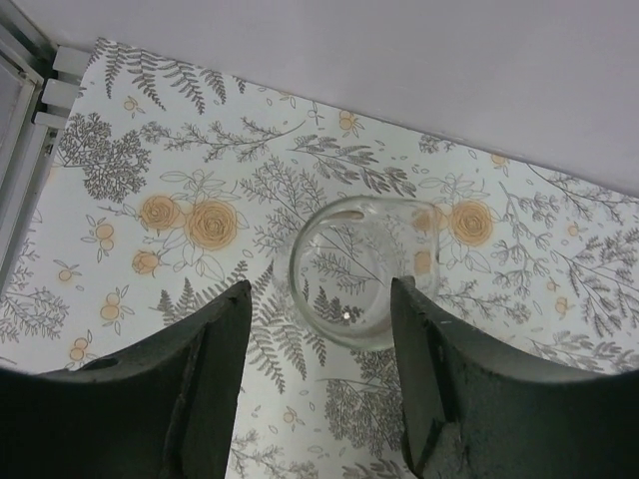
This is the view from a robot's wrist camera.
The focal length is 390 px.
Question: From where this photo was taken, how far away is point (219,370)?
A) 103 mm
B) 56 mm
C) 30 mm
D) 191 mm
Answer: A

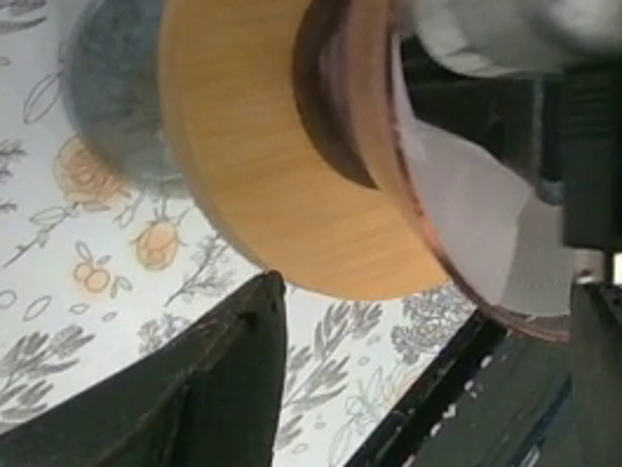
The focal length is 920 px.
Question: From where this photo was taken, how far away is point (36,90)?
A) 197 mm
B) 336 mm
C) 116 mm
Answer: B

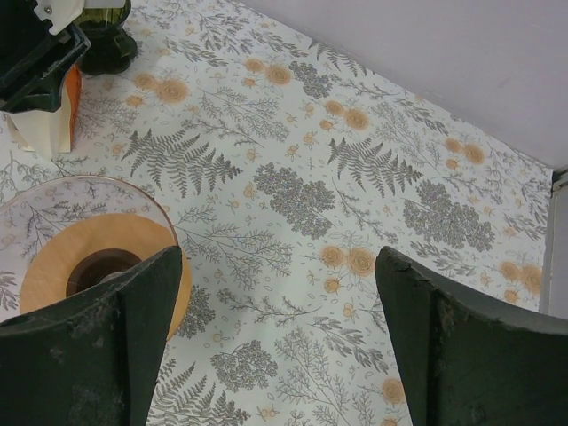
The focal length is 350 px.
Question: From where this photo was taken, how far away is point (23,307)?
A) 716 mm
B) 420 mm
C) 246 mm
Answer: C

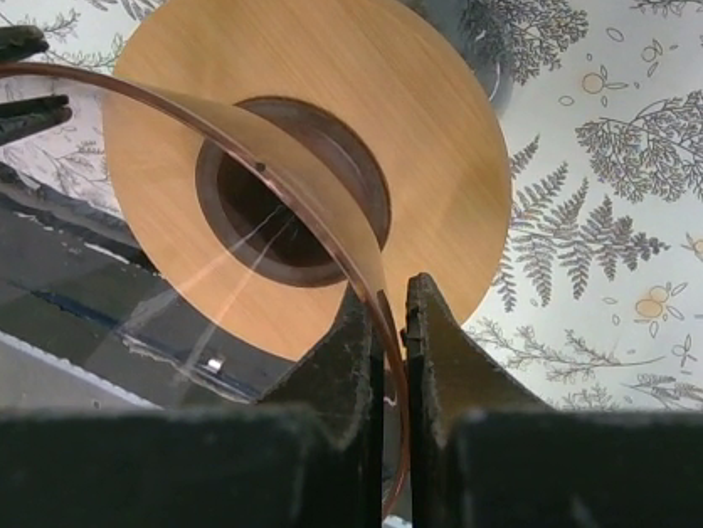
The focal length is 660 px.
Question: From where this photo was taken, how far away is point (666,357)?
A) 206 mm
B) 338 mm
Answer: B

